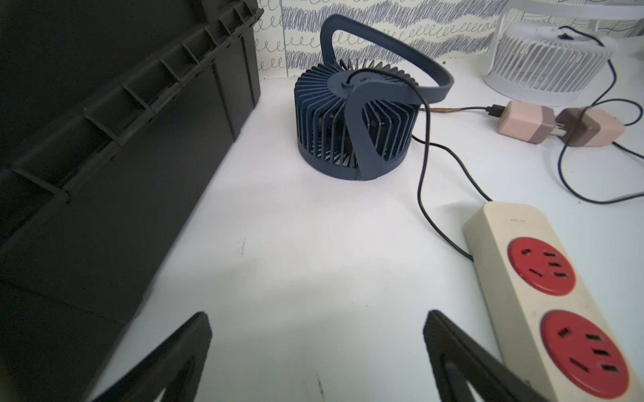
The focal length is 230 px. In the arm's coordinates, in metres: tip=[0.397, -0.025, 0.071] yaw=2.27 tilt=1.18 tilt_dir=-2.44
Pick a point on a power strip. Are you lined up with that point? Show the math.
Power strip: at (560, 349)
Spot straight below the gripper: (319, 349)
Offset right in the picture ≈ 0.123 m
Offset up in the picture ≈ -0.006 m
Picture right, in the arm's axes = (cos(yaw), sin(yaw)) = (cos(2.27), sin(2.27)) = (-0.644, 0.765)
Picture up, in the arm's axes = (-sin(yaw), cos(yaw)) = (-0.765, -0.644)
Move = offset right · picture right + offset up · picture up = 0.123 · (-0.644, 0.765) + (-0.006) · (-0.765, -0.644) = (-0.075, 0.098) m
Goal = tip + move = (0.397, -0.025) + (-0.075, 0.098) = (0.322, 0.073) m
Distance to move = √((-0.075)² + 0.098²) = 0.123 m
Lined up (within 0.02 m)? 0.123 ≥ 0.02, so no
